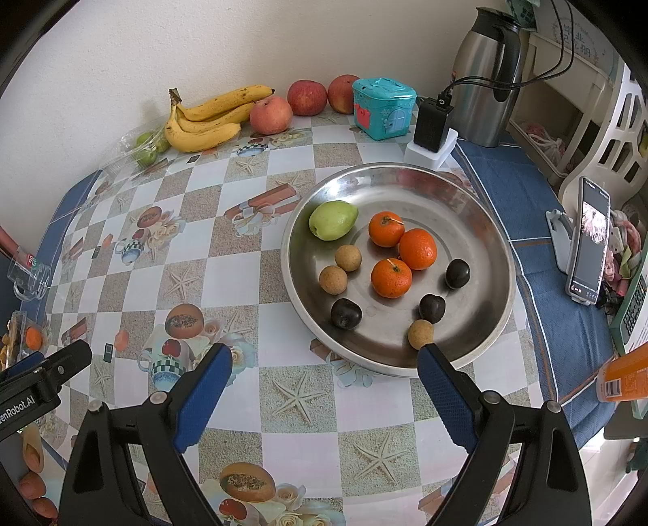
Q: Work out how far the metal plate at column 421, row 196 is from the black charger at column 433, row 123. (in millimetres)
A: 100
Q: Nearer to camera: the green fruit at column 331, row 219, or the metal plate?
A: green fruit
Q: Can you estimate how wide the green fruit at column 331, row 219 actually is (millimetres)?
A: 41
